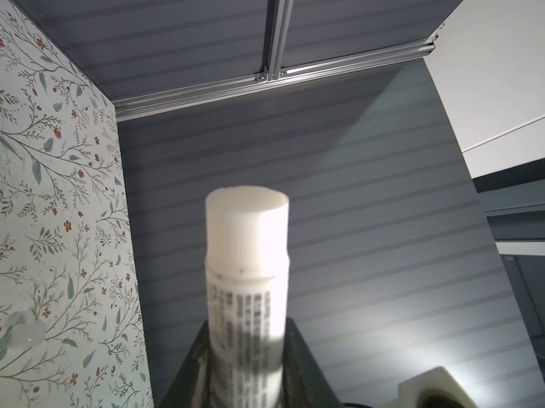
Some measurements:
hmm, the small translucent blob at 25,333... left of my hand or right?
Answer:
left
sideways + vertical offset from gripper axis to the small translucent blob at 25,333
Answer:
left 263 millimetres, down 175 millimetres
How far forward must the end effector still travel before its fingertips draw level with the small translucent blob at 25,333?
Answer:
126 millimetres
